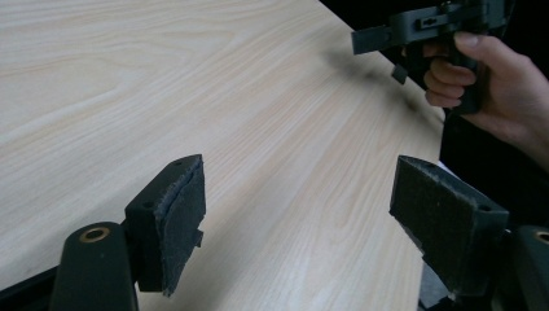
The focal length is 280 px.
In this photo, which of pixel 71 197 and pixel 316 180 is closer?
pixel 71 197

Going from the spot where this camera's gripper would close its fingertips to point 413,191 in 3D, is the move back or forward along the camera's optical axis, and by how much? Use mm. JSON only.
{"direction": "back", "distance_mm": 34}

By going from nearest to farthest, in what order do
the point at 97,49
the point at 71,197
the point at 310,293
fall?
1. the point at 71,197
2. the point at 310,293
3. the point at 97,49

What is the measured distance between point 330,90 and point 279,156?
0.117 metres

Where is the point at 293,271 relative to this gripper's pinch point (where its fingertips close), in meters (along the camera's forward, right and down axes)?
(0.039, 0.001, 0.055)

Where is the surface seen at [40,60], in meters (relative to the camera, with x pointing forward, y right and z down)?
(0.153, -0.128, -0.052)

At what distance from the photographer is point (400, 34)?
0.751ft

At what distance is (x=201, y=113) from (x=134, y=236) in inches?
5.26

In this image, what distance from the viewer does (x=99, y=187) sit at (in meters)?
0.131

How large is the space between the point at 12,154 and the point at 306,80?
0.216 metres

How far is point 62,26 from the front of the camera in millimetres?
172

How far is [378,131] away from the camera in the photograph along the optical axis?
0.276m

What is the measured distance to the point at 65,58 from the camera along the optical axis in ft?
0.527

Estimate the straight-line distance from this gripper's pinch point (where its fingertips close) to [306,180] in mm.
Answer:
83

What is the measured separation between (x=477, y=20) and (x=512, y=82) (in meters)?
0.074

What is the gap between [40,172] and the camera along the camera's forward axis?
0.123 m

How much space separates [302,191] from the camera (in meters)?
0.188

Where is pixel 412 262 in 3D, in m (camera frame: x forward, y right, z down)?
(0.199, 0.098, 0.076)

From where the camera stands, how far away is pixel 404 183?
0.083 metres

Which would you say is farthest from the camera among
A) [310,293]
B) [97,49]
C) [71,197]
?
[97,49]

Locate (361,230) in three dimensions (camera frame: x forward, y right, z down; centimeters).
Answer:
(19.3, 6.0, 5.1)

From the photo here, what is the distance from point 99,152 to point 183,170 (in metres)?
0.090

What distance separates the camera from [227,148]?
0.587 ft

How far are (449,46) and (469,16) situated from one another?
60mm

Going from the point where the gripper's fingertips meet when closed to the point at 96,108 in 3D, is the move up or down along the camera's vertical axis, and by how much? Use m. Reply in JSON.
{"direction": "up", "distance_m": 0.033}

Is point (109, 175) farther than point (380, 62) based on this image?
No

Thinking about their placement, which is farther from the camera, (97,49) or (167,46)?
(167,46)
